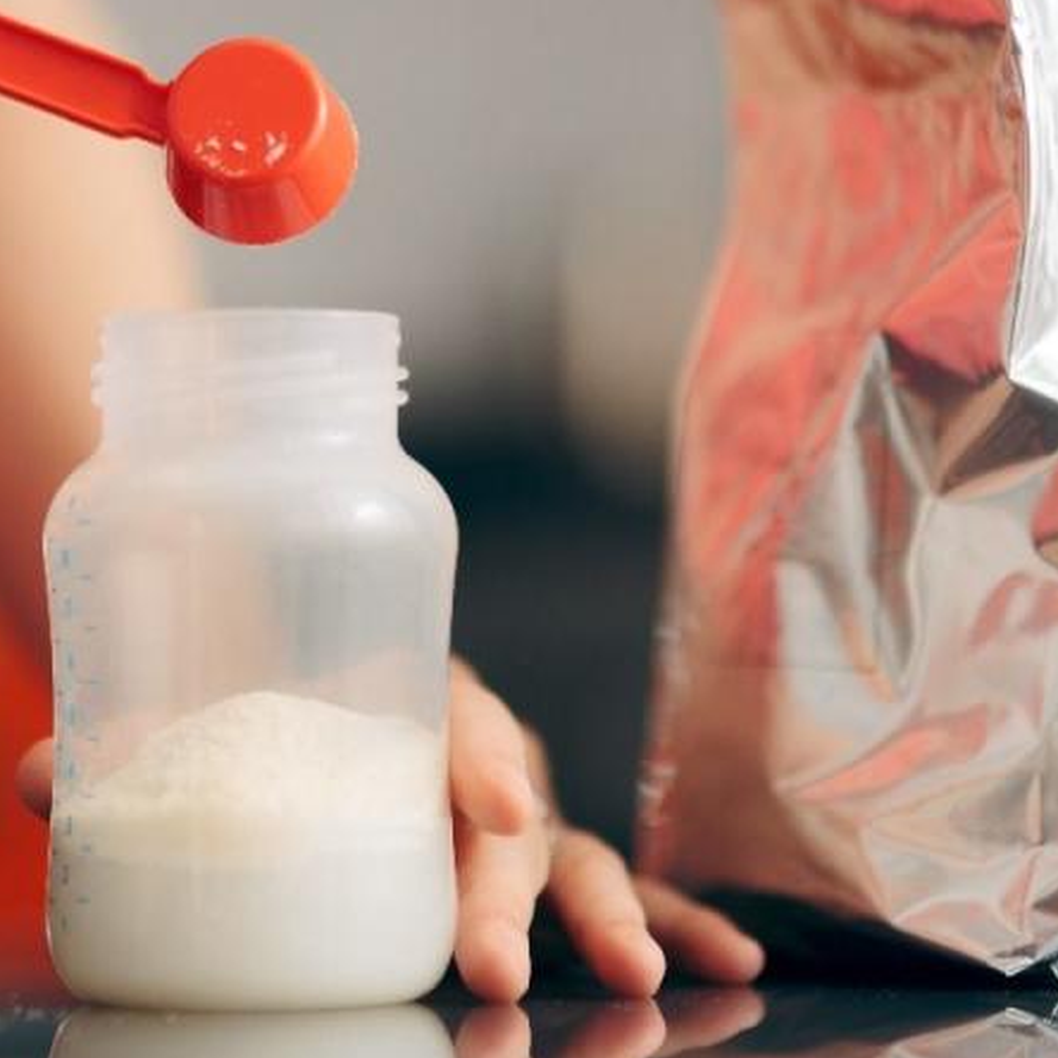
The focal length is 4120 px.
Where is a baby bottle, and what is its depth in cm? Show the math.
Pixel: (249, 673)
Endpoints: (249, 310), (249, 1006)
Size in the image = 1006 − 310 = 696 px
True size ≈ 12.5 cm
Depth = focal length × true size / size in the image = 4120 × 12.5 / 696 = 74.0 cm
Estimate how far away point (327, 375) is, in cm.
73.4
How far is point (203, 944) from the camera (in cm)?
72.0
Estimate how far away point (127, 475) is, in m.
0.745
